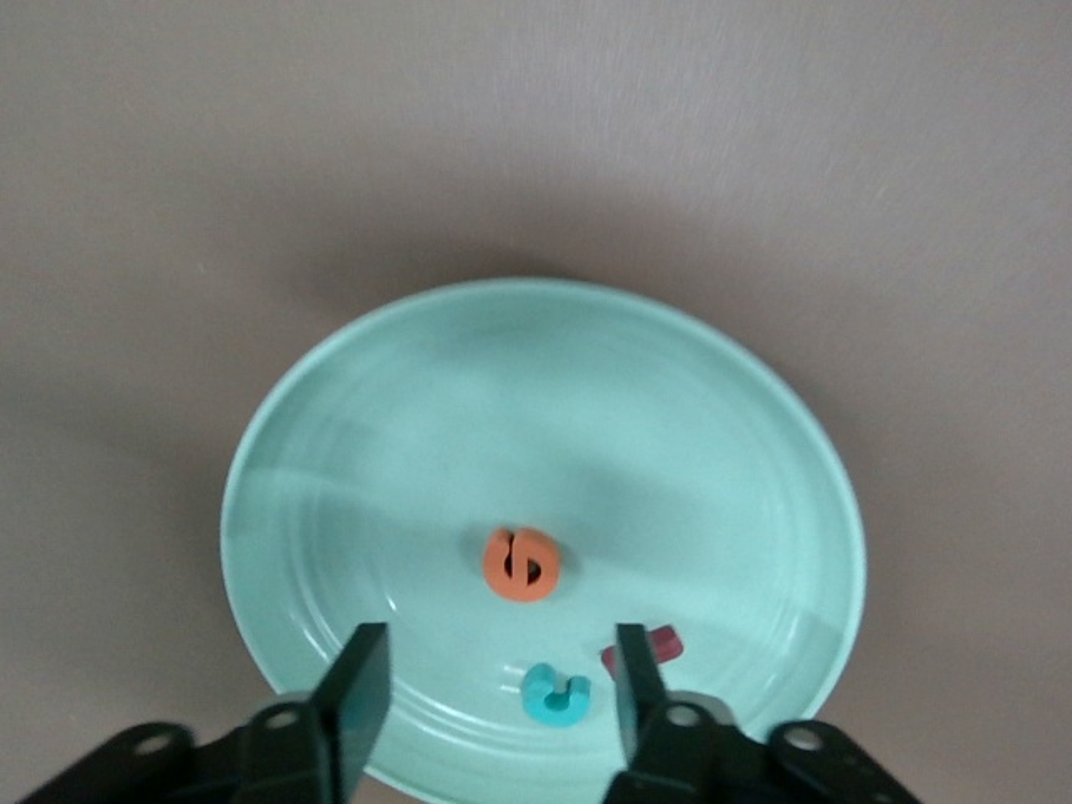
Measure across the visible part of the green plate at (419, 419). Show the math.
Real size: about 19.5 cm
Edges: (249, 651), (819, 424)
Size in the image = sqrt((819 - 249)^2 + (651 - 424)^2) = 614 px
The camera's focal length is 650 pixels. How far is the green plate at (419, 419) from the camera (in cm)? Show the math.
Depth = focal length * real size / size in the image = 650 * 19.5 / 614 = 20.6 cm
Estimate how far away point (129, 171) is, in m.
0.19
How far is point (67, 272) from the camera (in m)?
0.20
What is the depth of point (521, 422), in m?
0.20
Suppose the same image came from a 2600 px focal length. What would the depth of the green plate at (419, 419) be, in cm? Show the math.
Depth = focal length * real size / size in the image = 2600 * 19.5 / 614 = 82.6 cm
